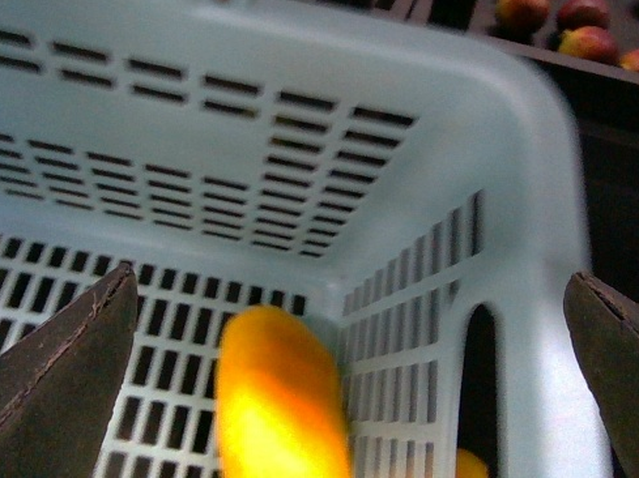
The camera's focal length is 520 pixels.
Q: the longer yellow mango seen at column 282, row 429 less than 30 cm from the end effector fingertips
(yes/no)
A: yes
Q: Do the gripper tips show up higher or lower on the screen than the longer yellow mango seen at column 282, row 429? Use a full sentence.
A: The gripper tips are higher in the picture.
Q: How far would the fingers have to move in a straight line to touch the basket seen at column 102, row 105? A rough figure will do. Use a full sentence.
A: The distance from the fingertips to the basket is 17 cm.
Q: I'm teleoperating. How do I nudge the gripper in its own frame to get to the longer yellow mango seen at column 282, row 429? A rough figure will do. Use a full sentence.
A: The TCP reaches the longer yellow mango seen at column 282, row 429 after a tool-frame translation of 2 cm left, 15 cm down and 7 cm forward.
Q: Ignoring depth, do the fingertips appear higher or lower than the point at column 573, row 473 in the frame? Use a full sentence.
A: The fingertips are higher in the frame.
